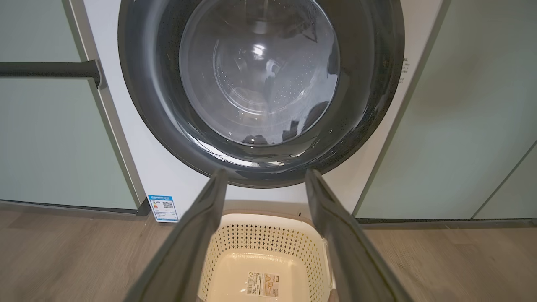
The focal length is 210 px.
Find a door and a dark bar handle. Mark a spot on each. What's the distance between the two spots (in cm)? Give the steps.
Door: pixel (147, 105), depth ≈ 38.8 cm
Dark bar handle: pixel (46, 69), depth ≈ 37.8 cm
Difference in the image plane ≈ 21.5 cm
Depth difference = 38.8 − 37.8 = 1.0 cm
Total distance = √(difference in the image plane² + depth difference²) = √(21.5² + 1.0²) = 21.5 cm
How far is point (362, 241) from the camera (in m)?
0.06
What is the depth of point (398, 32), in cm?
30.9
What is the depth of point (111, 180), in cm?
54.3
